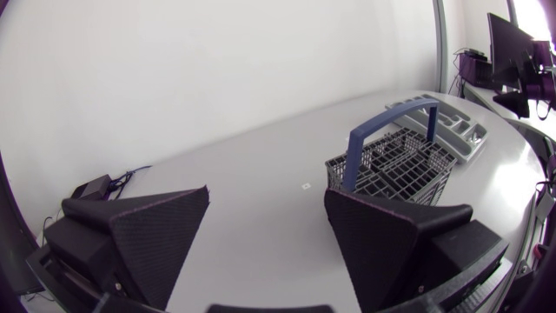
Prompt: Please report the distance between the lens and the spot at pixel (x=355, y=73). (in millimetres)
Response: Approx. 817 mm.

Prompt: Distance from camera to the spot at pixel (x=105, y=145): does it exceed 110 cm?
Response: Nope.

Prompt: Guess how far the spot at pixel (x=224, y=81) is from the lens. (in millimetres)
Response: Approx. 664 mm.

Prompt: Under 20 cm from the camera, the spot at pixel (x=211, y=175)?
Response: Nope.

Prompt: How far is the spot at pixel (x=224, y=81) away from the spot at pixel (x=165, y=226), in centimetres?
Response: Approx. 66.1 cm.

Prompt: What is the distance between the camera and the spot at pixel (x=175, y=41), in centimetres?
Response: Approx. 54.4 cm.

